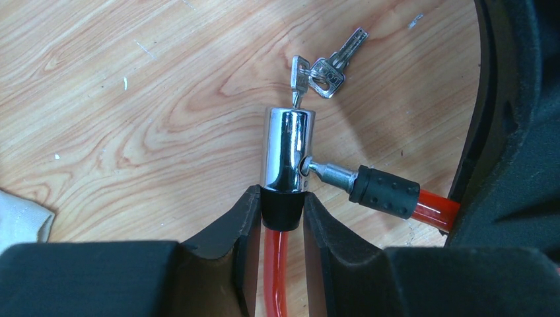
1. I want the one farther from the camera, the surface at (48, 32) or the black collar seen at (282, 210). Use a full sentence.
Of the surface at (48, 32) and the black collar seen at (282, 210), the one sitting further away is the surface at (48, 32).
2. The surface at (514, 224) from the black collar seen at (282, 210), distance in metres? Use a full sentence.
The distance from the surface at (514, 224) to the black collar seen at (282, 210) is 0.089 m.
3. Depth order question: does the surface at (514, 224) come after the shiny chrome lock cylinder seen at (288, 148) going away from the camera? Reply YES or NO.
NO.
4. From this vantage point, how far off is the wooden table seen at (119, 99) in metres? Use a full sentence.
Looking through the camera, the wooden table seen at (119, 99) is about 0.168 m away.
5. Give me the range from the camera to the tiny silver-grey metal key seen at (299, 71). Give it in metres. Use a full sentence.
From where the picture was taken, the tiny silver-grey metal key seen at (299, 71) is about 0.147 m away.
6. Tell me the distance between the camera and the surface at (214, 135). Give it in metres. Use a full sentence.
The distance from the camera to the surface at (214, 135) is 0.165 m.
